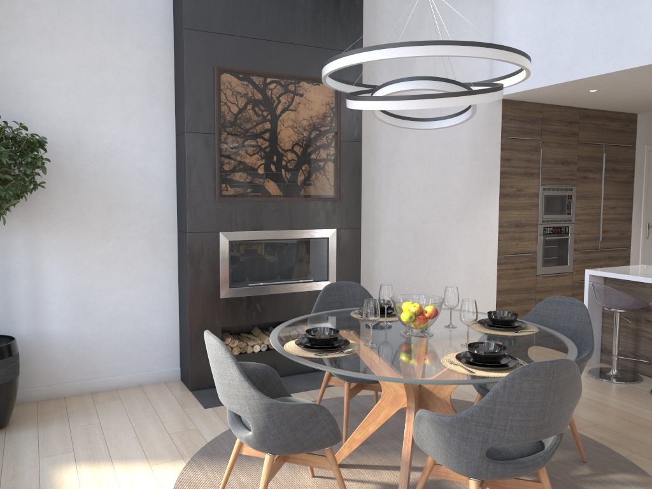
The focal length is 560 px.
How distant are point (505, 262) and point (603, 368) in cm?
161

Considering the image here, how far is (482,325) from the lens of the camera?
3.01 metres

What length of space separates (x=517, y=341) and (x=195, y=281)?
242 centimetres

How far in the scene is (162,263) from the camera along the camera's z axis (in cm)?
442

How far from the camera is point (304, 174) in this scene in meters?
4.56

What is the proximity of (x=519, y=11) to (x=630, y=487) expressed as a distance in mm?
4364

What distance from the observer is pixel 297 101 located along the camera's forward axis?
176 inches

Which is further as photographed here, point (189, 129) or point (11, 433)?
point (189, 129)

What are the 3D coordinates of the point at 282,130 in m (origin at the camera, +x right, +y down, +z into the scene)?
(-0.34, -0.90, 4.44)

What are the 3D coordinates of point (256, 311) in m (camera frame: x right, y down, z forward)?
(-0.55, 0.53, 4.48)

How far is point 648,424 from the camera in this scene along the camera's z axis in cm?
369

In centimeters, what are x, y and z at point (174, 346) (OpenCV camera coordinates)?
(-121, 81, 452)

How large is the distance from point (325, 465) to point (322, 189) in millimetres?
2549

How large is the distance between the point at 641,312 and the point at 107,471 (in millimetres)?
4195

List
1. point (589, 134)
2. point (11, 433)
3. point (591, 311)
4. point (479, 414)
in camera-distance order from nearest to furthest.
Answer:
point (479, 414) → point (11, 433) → point (591, 311) → point (589, 134)

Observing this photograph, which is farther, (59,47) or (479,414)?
(59,47)

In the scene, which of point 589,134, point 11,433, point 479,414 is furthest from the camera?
point 589,134

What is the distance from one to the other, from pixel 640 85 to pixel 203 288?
170 inches

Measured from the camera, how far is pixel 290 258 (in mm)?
4587

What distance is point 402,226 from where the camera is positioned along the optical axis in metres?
5.45

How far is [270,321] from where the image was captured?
179 inches

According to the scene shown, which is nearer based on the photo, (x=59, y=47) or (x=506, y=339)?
(x=506, y=339)

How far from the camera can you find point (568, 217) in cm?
652
